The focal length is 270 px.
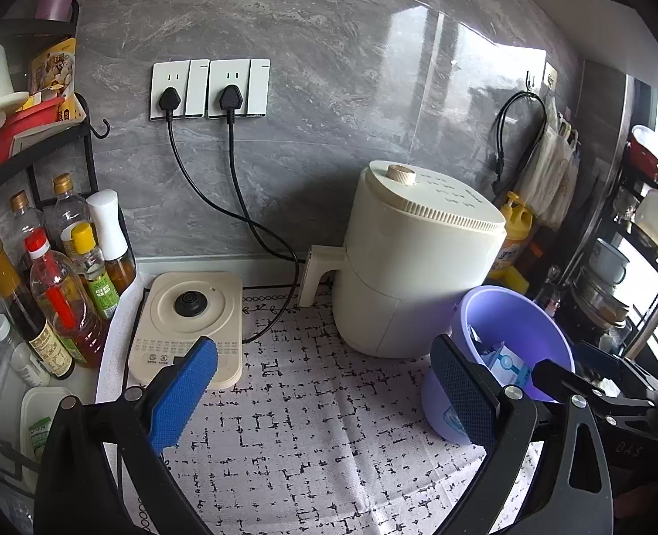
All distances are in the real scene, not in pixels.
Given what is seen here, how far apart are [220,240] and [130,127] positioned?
259 millimetres

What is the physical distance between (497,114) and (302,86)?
1.379 ft

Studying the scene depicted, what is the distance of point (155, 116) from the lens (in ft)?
0.924

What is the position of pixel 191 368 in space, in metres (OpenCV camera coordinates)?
(-0.051, 0.038, 0.087)

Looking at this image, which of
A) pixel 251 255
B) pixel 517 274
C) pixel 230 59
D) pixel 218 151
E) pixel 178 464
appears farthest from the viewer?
pixel 517 274

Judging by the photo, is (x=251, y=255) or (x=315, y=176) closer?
(x=315, y=176)

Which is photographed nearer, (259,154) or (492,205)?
(492,205)

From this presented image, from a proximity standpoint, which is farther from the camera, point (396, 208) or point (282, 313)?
point (282, 313)

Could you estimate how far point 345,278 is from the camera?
0.388 m

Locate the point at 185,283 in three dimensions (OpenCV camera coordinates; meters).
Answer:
(-0.253, 0.030, 0.427)

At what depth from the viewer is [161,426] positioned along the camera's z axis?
6.1cm

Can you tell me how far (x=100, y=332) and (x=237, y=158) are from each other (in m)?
0.345

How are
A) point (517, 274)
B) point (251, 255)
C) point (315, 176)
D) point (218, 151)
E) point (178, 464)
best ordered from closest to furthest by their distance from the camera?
1. point (178, 464)
2. point (218, 151)
3. point (315, 176)
4. point (251, 255)
5. point (517, 274)

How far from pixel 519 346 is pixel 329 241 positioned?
0.393 meters

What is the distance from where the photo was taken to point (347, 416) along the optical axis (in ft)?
1.052

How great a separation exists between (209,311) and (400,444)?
13.51 inches

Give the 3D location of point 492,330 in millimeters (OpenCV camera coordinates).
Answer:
(253, 99, 352)

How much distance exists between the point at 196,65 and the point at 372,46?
263 mm

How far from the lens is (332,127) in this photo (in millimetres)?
382

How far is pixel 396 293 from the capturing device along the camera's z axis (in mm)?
321

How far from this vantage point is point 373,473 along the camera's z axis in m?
0.258

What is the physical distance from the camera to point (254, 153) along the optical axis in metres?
0.376

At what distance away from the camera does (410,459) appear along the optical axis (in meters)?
0.276
